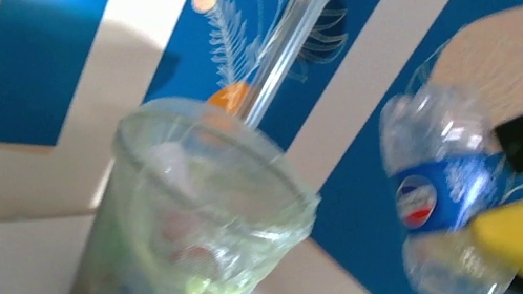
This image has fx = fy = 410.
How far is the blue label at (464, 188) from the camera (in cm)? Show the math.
True size ~ 3.7 cm
Endpoints: (458, 157), (471, 218)
Size in the image = sqrt((471 - 458)**2 + (218 - 157)**2) = 62 px
Distance from the camera = focal length * true size / size in the image = 410 * 3.7 / 62 = 24.5 cm
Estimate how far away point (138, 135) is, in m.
0.518
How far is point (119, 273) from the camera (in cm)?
46.8
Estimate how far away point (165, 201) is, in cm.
39.7
